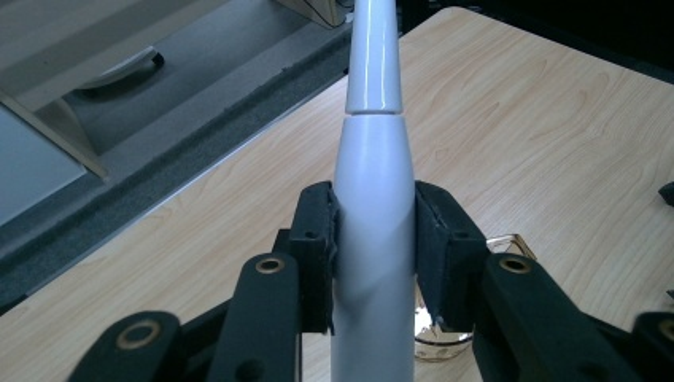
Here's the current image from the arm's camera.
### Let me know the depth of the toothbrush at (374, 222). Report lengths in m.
around 0.090 m

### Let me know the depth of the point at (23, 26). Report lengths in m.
around 0.937 m

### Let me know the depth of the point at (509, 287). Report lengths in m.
around 0.064 m

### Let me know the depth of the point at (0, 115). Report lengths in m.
around 0.994 m

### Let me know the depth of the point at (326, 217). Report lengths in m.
around 0.085 m

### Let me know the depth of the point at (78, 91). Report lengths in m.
around 1.631 m

